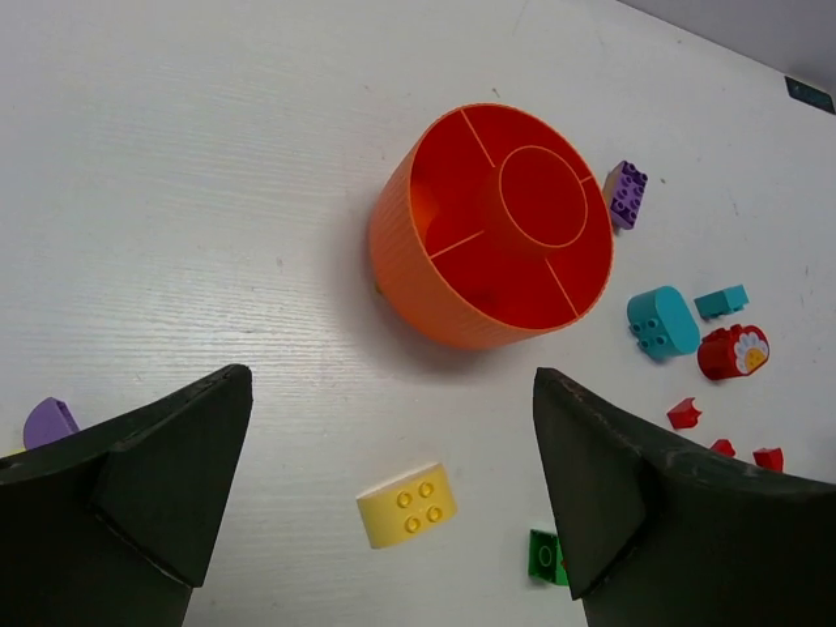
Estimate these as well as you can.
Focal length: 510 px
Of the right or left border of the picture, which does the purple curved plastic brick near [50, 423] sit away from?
Right.
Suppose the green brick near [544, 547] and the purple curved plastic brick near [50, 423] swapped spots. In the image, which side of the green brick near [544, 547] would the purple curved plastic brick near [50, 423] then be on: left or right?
Right.
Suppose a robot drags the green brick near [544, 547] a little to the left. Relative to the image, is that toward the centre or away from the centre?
Toward the centre.
